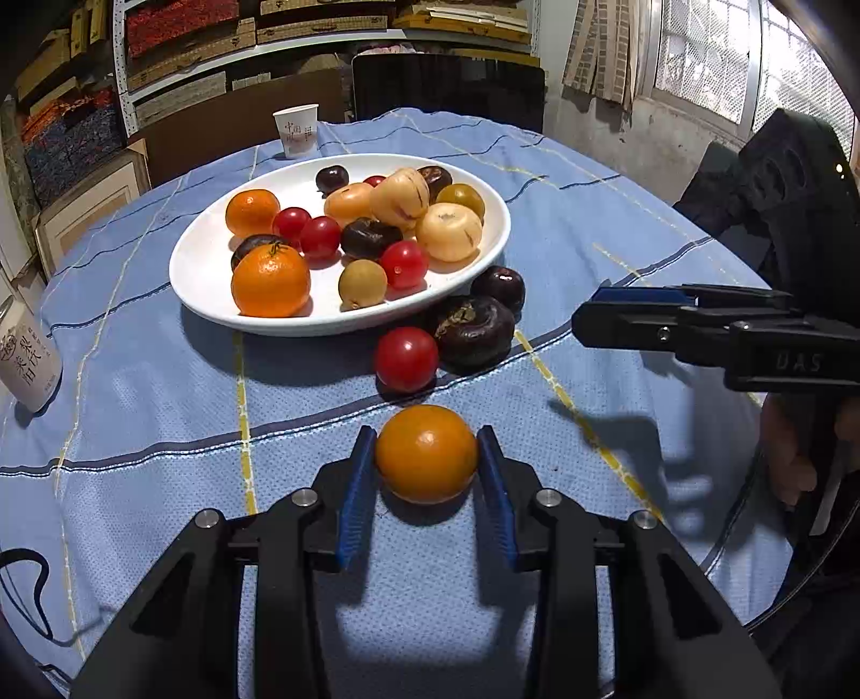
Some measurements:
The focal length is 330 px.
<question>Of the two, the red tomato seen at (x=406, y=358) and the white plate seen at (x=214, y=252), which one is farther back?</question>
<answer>Probably the white plate.</answer>
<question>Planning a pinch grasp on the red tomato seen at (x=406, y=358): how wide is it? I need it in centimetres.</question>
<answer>Around 3 cm, I'd say.</answer>
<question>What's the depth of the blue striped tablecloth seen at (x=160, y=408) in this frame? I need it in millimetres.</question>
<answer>Roughly 145 mm from the viewpoint.</answer>
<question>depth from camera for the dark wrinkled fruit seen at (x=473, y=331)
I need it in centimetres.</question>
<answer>I'd estimate 16 cm.</answer>
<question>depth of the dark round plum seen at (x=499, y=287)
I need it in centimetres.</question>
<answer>Around 18 cm.</answer>
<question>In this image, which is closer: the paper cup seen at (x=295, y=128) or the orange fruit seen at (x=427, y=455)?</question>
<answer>the orange fruit</answer>
